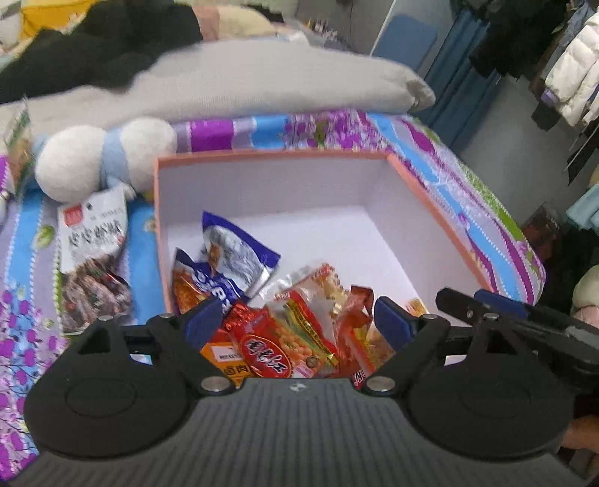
Q: Along the camera's viewing axis, how much farther is the grey duvet @ (243, 79) than the orange-rimmed white box @ (423, 204), in inches? Roughly is fine. Tell me briefly.
A: I'd say 8 inches.
Q: please estimate depth for pixel (240, 404)
Use inches. Roughly is fine. Tell me briefly.
A: That's 2 inches.
Q: Please tell me the depth of pixel (410, 13) as seen from the camera. Use inches. Roughly is fine. Tell me briefly.
A: 53 inches or so.
Q: Need depth of pixel (431, 53) from the camera. Use inches. Roughly is fine. Tell me briefly.
A: Roughly 69 inches.
Q: Which object lies further away from the lens, pixel (426, 269) or pixel (456, 283)? Tell me briefly.
A: Pixel (426, 269) is farther.
Q: How far apart are the orange-rimmed white box @ (423, 204) and the grey duvet @ (243, 79) in real space, point to point, in inches? Roughly is fine. Tell me briefly.
A: 19 inches
